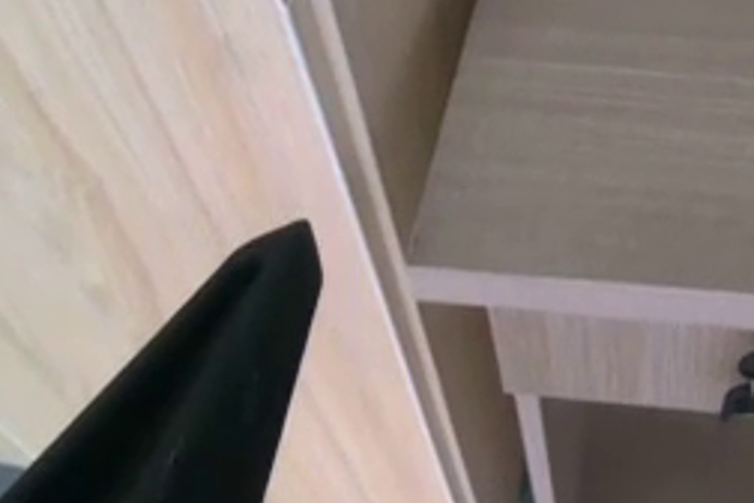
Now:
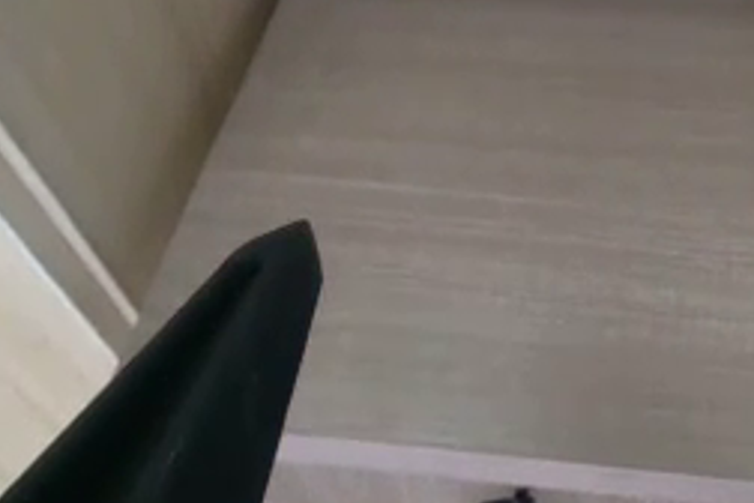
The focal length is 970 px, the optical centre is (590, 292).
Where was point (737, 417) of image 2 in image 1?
out of view
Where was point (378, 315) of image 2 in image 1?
[649, 181]
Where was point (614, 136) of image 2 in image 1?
out of view
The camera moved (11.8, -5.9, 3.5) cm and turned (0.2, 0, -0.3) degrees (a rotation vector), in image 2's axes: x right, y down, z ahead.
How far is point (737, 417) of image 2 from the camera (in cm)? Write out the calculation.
In image 1: out of view, so can't triangulate
Estimated depth ≈ 38.8 cm
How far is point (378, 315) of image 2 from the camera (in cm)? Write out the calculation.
In image 1: (649, 181)
Lens distortion: small
Without the rotation = (649, 181) rotated by (-0.2, 0, 0.3) degrees = (650, 185)
Shift in x = 650 − 378 = 272 px
Pixels from centre = 650 − 590 = 60 px
Depth = (focal length × move right − pixels from centre × move ahead) ÷ shift = (970 × 11.8 − 60 × 3.5) ÷ 272 = (11446 − 210) ÷ 272 = 11236 ÷ 272 = 41.3 cm
